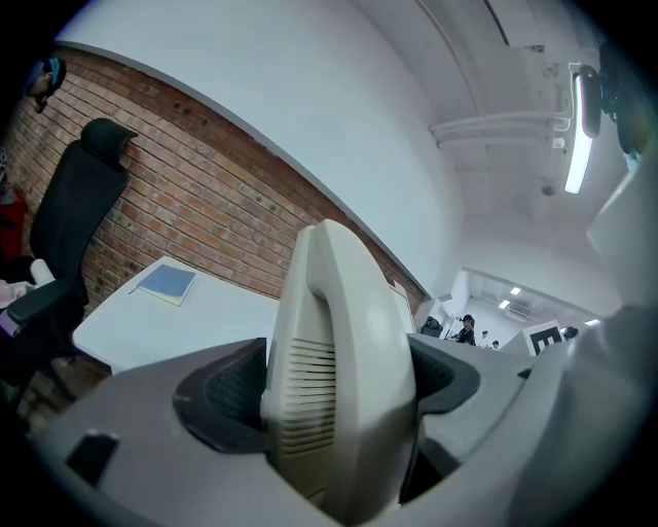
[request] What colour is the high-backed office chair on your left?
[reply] The office chair is black.
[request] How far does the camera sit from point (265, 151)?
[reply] 66.5 cm
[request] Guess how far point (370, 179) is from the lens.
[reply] 90.1 cm
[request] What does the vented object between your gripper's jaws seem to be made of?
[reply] Hard plastic
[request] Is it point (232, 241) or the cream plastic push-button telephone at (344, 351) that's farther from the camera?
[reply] Point (232, 241)
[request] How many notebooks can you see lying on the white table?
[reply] There is one notebook on the white table.
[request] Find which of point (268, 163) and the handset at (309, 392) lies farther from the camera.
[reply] Point (268, 163)
